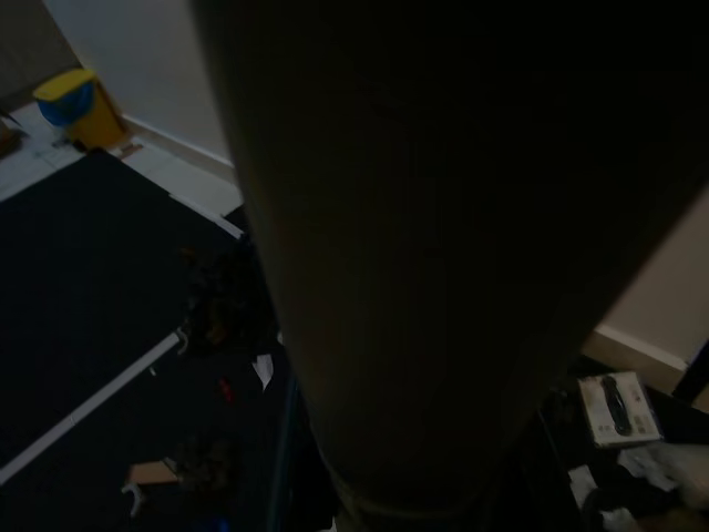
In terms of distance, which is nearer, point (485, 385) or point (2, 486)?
point (485, 385)

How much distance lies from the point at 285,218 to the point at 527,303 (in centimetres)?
2.3

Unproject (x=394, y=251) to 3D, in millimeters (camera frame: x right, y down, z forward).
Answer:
(3, -1, 39)

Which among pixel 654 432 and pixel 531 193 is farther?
pixel 654 432

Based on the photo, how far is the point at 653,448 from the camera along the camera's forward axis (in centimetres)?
68.3

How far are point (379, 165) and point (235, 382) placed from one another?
972mm

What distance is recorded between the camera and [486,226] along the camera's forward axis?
0.120 feet

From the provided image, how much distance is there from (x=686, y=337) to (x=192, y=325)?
3.095 feet

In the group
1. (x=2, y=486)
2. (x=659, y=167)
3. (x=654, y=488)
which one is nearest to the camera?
(x=659, y=167)

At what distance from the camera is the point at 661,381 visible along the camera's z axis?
74.5cm

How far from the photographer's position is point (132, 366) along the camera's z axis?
102.0 centimetres

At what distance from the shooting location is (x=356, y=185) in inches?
1.45

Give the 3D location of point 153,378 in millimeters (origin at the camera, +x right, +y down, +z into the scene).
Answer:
(-448, 254, 985)

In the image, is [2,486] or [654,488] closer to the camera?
[654,488]

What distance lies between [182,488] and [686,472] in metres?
0.821

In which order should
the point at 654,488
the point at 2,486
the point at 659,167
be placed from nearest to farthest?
the point at 659,167 → the point at 654,488 → the point at 2,486

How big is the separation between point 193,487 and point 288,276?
871 mm

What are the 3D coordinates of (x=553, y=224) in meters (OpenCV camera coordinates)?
(0.016, -0.003, 0.036)

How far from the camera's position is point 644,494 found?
0.652 m

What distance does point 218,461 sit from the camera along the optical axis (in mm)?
793

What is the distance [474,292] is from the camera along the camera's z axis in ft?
0.129

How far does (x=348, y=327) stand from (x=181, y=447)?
90.0cm

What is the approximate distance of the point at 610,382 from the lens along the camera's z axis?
0.757 m
